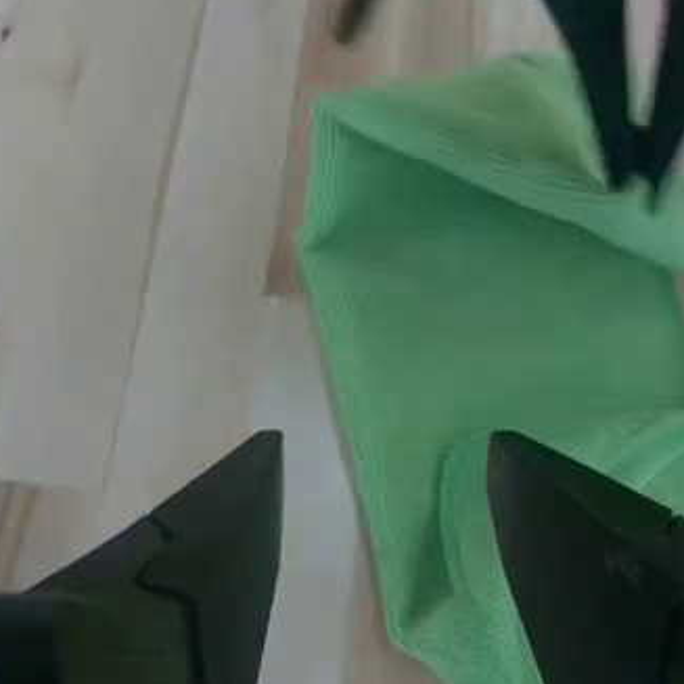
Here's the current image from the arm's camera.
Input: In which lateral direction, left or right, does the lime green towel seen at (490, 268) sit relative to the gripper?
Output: right
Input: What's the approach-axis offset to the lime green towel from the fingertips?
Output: 0.171 metres
